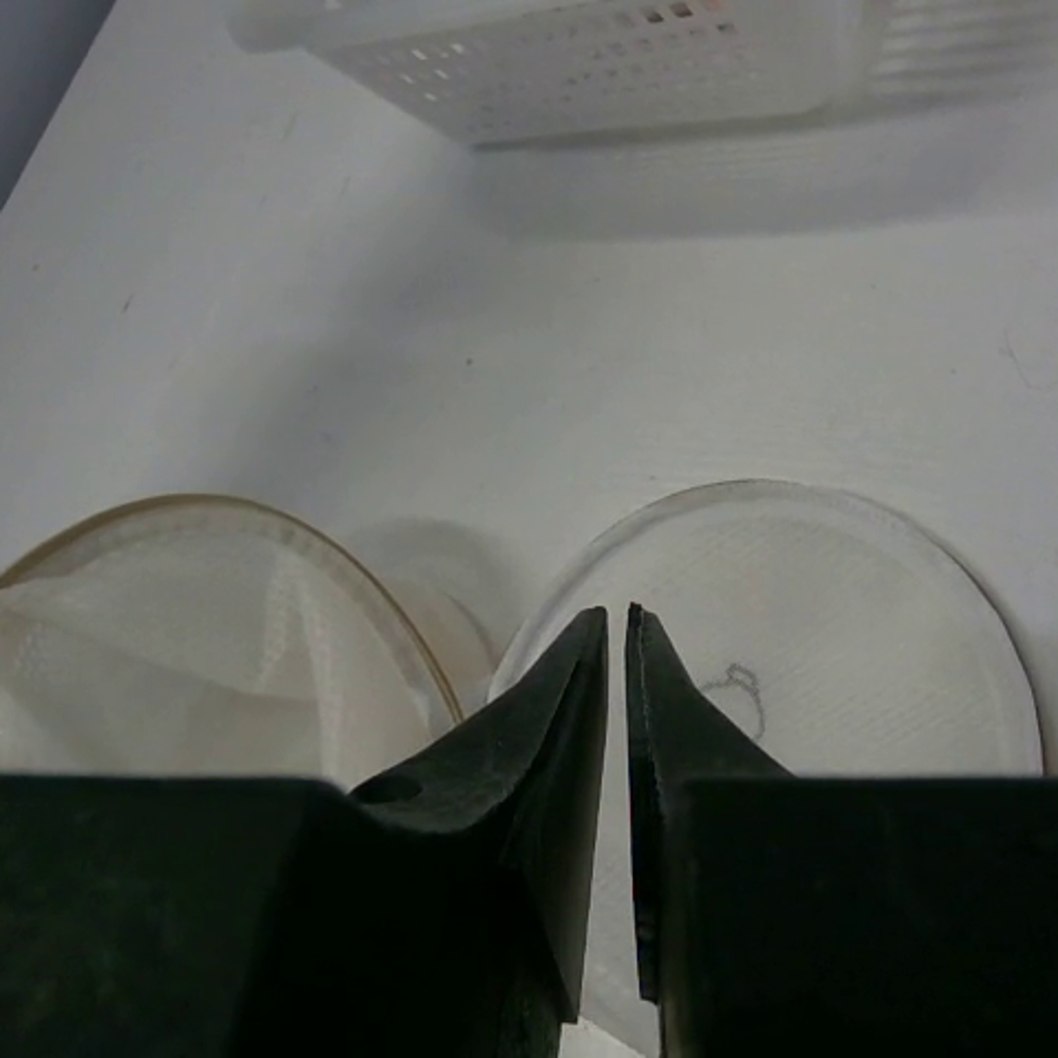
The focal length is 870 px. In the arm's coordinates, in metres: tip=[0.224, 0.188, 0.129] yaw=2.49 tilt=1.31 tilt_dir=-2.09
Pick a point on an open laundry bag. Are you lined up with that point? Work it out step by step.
Open laundry bag: at (144, 644)
Going straight down, the gripper lands at: (816, 737)
Error right in the picture ~ -0.208 m
Error up in the picture ~ 0.034 m
Picture right, in the arm's axes = (cos(yaw), sin(yaw)) = (cos(2.49), sin(2.49)) = (-0.795, 0.606)
Picture up, in the arm's axes = (-sin(yaw), cos(yaw)) = (-0.606, -0.795)
Move = error right * picture right + error up * picture up = -0.208 * (-0.795, 0.606) + 0.034 * (-0.606, -0.795) = (0.145, -0.153) m
Target = tip + move = (0.224, 0.188) + (0.145, -0.153) = (0.369, 0.035) m
Distance to move = sqrt(0.145**2 + (-0.153)**2) = 0.211 m
Lined up (within 0.02 m)? 0.211 >= 0.02, so no
